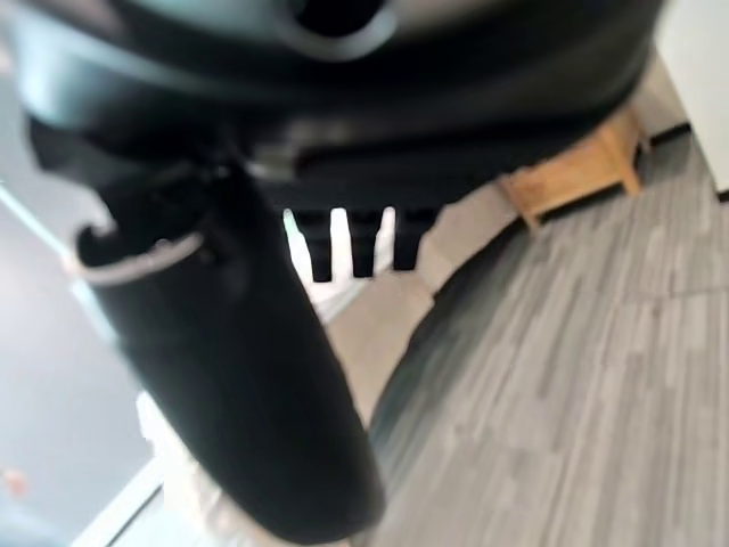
Q1. how far away is the surface at [319, 333] from the camera in this shot
A. 1.6 inches
B. 5.6 inches
C. 3.0 inches
A1. C. 3.0 inches

Q2. Next, the distance between the surface at [685, 482] and the surface at [698, 349].
A. 11.5 inches
B. 7.1 inches
A2. A. 11.5 inches

Q3. How far from the camera would you say the surface at [324, 331] is?
A. 3.1 inches
B. 1.0 inches
C. 1.4 inches
D. 2.1 inches
A3. A. 3.1 inches

Q4. Which is nearest the camera out of the surface at [568, 350] and the surface at [540, 438]?
A. the surface at [568, 350]
B. the surface at [540, 438]
A4. B. the surface at [540, 438]

Q5. How much distance separates the camera from the surface at [698, 349]?
A. 28.0 inches
B. 18.4 inches
A5. A. 28.0 inches

Q6. Which would the camera see as farther away: the surface at [242, 342] or the surface at [685, 482]?
A. the surface at [242, 342]
B. the surface at [685, 482]
A6. B. the surface at [685, 482]

